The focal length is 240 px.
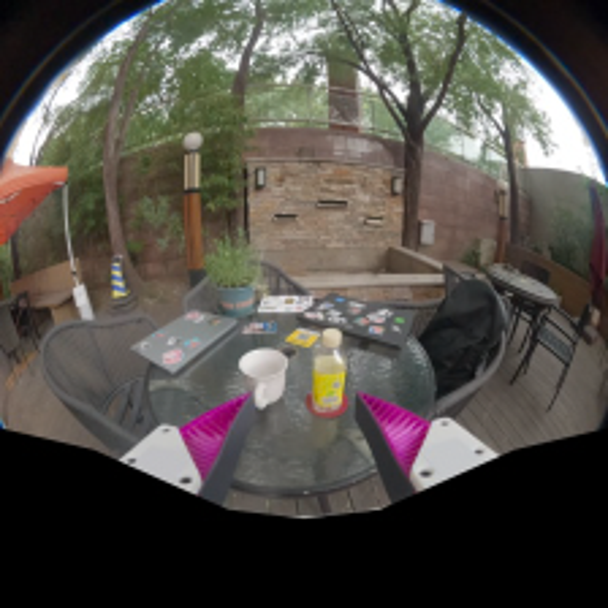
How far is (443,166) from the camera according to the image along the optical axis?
3236 mm
